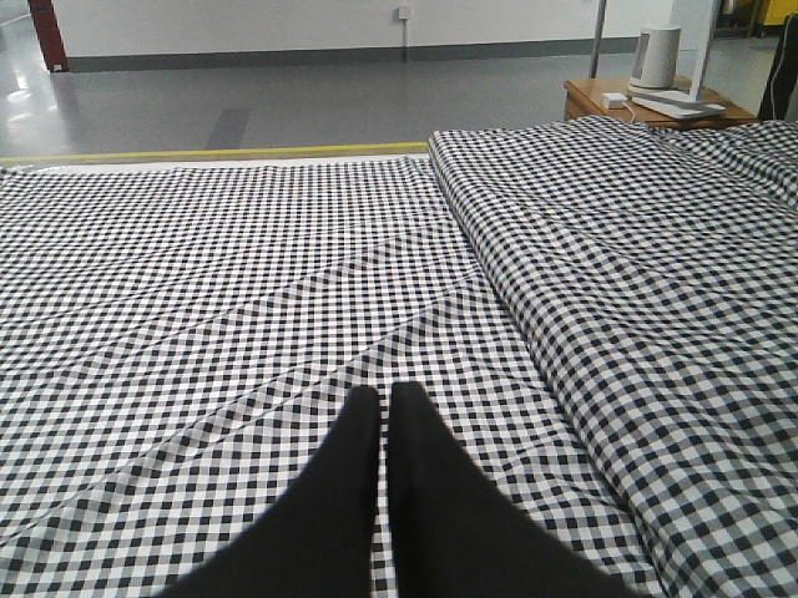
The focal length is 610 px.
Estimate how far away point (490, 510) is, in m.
0.075
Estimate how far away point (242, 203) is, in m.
1.274
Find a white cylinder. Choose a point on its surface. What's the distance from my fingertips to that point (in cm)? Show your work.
Where the fingertips would meet: pixel (388, 427), depth ≈ 12.0 cm
White cylinder: pixel (657, 44), depth ≈ 182.4 cm
Ahead = object depth - fingertip depth = 182.4 - 12.0 = 170.4 cm
Right of the fingertips ≈ 79.6 cm
Down from the fingertips ≈ -70.9 cm
Distance = √(ahead² + right² + down²) = √(170.4² + 79.6² + (-70.9)²) = 201.0 cm
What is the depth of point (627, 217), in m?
0.990
